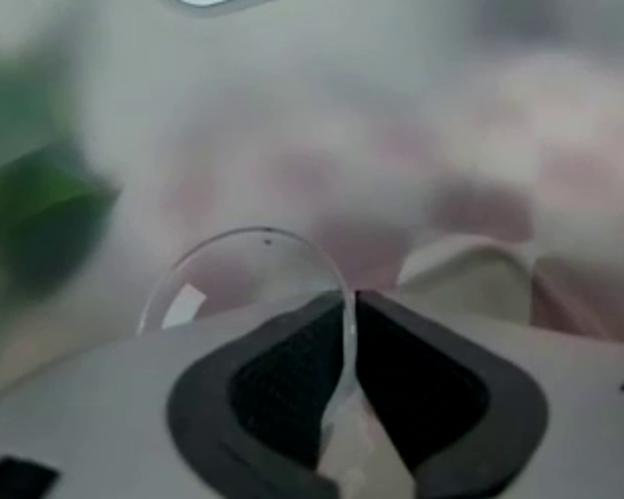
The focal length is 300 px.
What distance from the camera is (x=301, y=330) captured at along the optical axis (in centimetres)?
9.1

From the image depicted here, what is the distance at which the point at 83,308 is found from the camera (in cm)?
13.7

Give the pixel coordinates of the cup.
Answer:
(237,273)

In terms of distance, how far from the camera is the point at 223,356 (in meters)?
0.076

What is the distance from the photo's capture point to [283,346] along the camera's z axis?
84 millimetres
